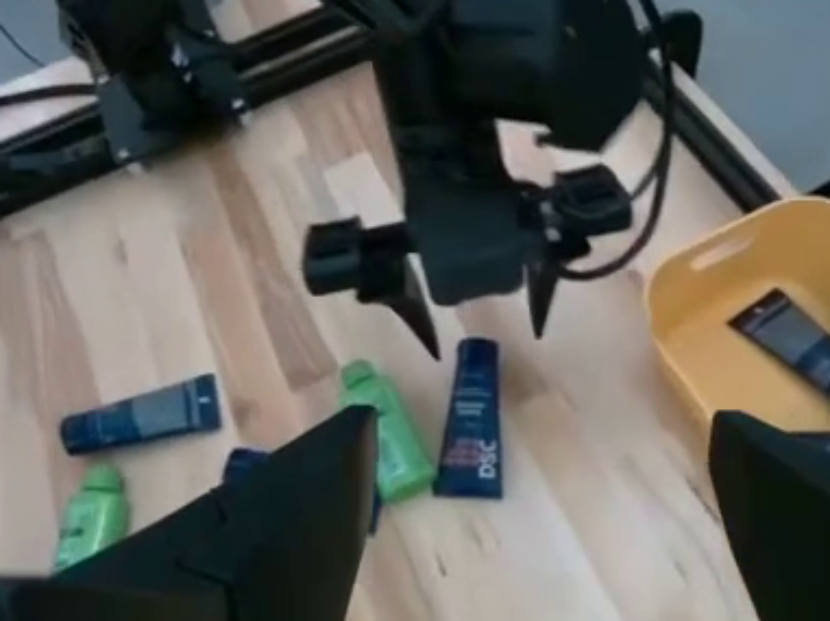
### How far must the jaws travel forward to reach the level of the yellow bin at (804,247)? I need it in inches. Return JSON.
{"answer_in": 13.9}

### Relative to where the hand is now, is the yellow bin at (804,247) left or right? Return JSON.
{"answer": "right"}

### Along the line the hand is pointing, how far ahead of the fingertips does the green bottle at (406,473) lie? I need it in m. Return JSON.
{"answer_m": 0.282}

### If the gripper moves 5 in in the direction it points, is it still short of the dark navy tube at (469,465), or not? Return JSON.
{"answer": true}

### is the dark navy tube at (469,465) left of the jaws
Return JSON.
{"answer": true}

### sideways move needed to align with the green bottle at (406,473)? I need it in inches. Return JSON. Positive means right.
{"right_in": -2.2}

